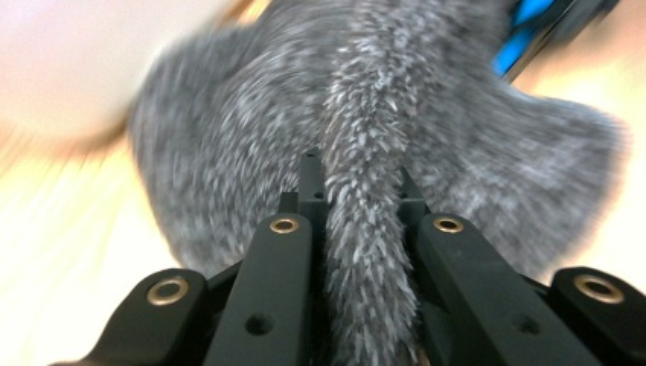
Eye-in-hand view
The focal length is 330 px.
What's the range from the camera to the white bin at (69, 61) (centimeters)? No need to be exact. Tell me briefly.
Looks like 14 cm.
From the camera, how far is the spot at (370, 243) (centimeters)? No need to be exact. Tell me briefly.
7 cm from the camera.
Q: distance between the white bin at (69, 61) and the spot at (535, 22) (centimeters)? No need to be exact. Tell me briefly.
Somewhere around 21 cm.
